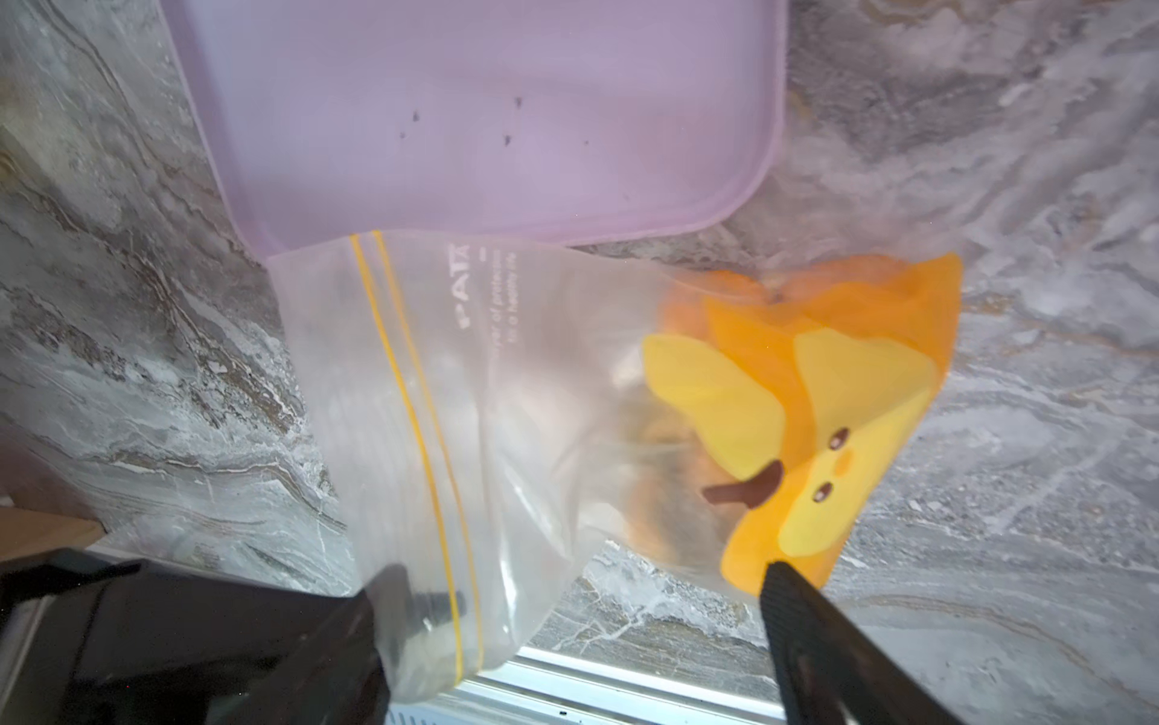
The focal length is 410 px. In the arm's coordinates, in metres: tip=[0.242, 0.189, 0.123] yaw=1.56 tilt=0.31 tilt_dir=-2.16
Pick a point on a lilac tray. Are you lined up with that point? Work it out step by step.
Lilac tray: at (569, 122)
Going straight down, the gripper lands at: (643, 396)
Gap right in the picture ≈ -0.035 m
Gap up in the picture ≈ 0.114 m
Picture right, in the arm's axes = (cos(yaw), sin(yaw)) = (cos(1.56), sin(1.56)) = (0.011, 1.000)
Picture up, in the arm's axes = (-sin(yaw), cos(yaw)) = (-1.000, 0.011)
Move = gap right * picture right + gap up * picture up = -0.035 * (0.011, 1.000) + 0.114 * (-1.000, 0.011) = (-0.114, -0.034) m
Goal = tip + move = (0.242, 0.189) + (-0.114, -0.034) = (0.128, 0.155) m
Distance to move = sqrt((-0.114)^2 + (-0.034)^2) = 0.119 m
Lined up (within 0.02 m)? 0.119 >= 0.02, so no
